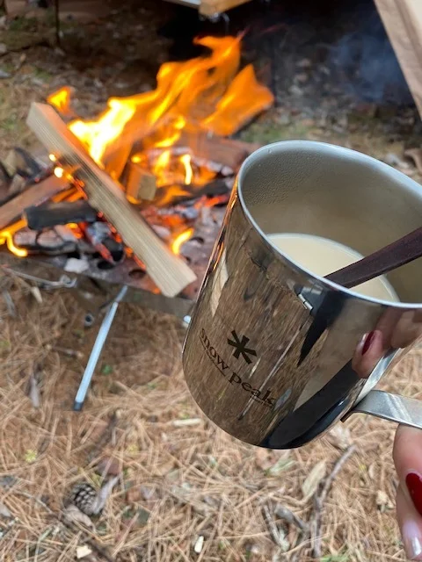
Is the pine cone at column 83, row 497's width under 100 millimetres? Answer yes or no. Yes.
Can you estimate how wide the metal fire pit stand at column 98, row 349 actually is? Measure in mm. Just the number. 12
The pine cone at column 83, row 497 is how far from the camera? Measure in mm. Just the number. 1012
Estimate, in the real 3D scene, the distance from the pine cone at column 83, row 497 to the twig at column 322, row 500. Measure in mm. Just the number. 284
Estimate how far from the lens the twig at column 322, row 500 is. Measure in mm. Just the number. 1044
